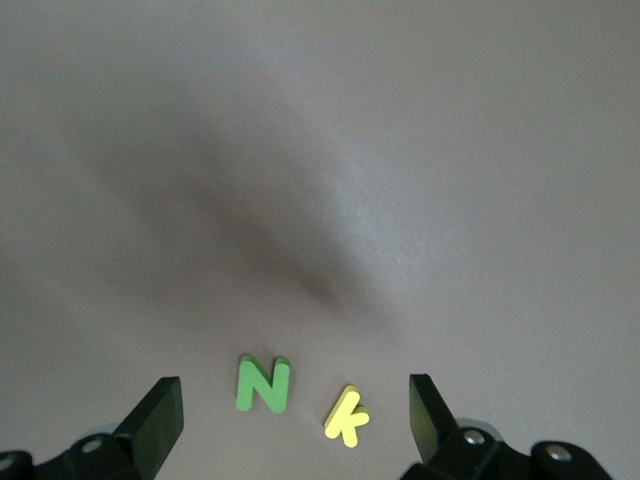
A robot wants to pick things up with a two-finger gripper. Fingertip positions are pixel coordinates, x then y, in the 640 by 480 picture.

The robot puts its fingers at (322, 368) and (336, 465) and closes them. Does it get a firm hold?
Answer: No

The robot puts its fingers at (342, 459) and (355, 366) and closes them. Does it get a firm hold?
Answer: Yes

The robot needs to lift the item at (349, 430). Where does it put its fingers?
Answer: [[317, 399], [378, 425]]

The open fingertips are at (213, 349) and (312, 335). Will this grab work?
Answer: No

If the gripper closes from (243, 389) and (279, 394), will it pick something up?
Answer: No

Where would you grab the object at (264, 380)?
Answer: [[220, 377], [306, 385]]

